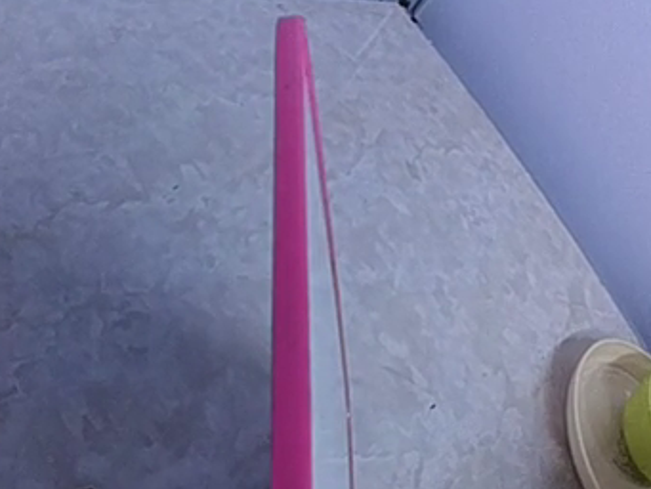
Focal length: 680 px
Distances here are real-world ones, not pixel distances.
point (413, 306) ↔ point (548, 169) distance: 36.7 centimetres
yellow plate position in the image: (611, 470)
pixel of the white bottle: can't see any white bottle
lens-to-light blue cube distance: no light blue cube visible
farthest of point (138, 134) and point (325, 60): point (325, 60)
